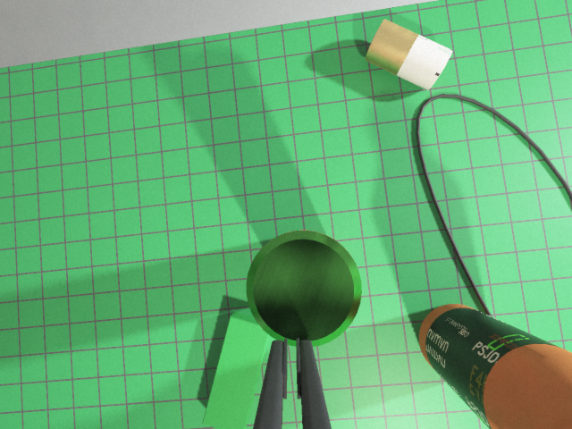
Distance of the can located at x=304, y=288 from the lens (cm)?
13.5cm.

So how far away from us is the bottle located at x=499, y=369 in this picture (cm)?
15.8cm.

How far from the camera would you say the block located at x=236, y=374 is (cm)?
24.9cm.

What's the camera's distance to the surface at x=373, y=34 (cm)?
27.8cm.

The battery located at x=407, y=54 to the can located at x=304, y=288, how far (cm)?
21.3cm.

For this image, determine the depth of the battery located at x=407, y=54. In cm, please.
24.4cm.

